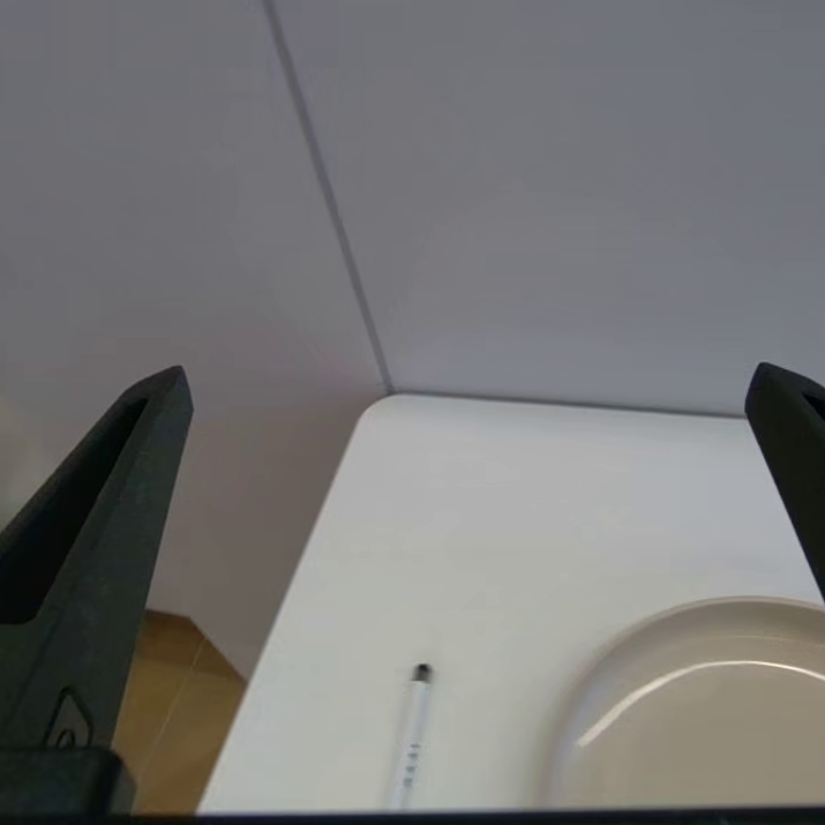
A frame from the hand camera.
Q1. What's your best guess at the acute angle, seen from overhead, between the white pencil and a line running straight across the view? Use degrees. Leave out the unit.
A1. 79

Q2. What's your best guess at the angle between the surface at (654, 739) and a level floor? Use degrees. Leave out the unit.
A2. 6

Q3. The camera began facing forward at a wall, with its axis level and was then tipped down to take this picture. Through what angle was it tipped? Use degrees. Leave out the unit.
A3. 45

